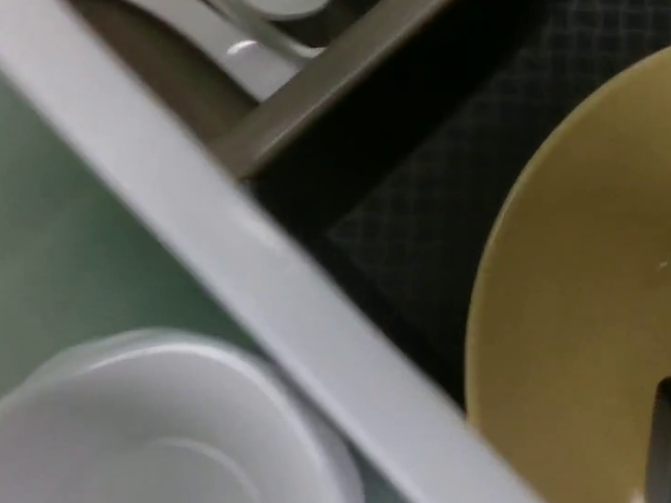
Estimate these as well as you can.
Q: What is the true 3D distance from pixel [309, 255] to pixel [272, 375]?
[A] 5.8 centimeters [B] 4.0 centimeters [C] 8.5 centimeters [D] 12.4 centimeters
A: [C]
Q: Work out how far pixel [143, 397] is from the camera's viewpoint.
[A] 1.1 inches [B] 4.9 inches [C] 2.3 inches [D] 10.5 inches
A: [D]
